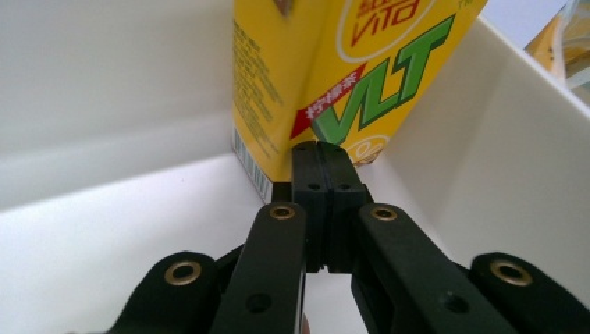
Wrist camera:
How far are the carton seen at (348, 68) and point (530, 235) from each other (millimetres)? 88
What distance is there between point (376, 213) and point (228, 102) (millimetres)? 104
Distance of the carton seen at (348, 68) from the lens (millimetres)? 82
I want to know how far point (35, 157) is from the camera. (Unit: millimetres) 128
